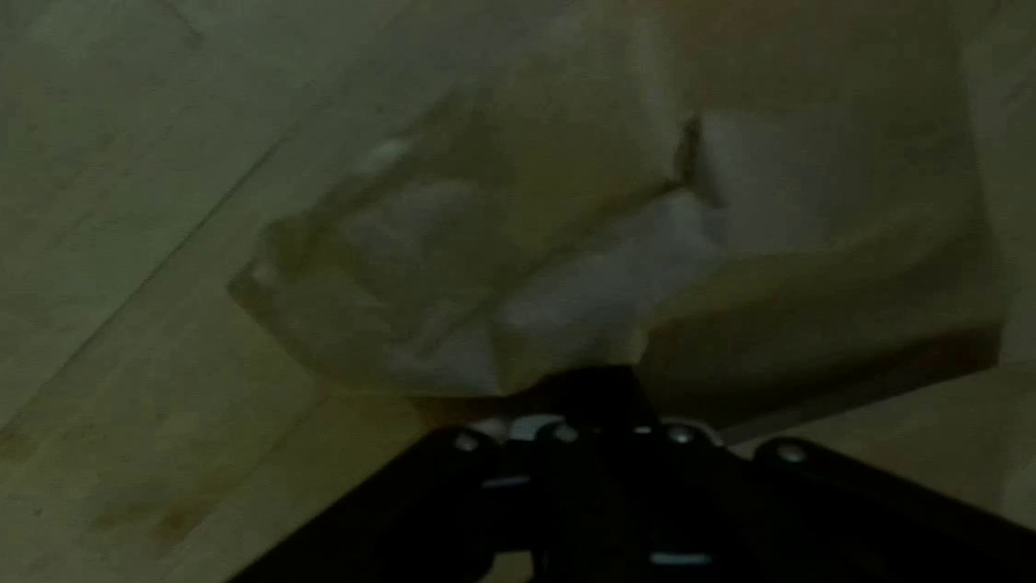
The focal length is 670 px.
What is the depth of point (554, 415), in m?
0.152
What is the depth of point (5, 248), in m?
0.141
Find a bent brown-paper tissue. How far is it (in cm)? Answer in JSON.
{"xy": [689, 194], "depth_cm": 14.9}
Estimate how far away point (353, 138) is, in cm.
14.2
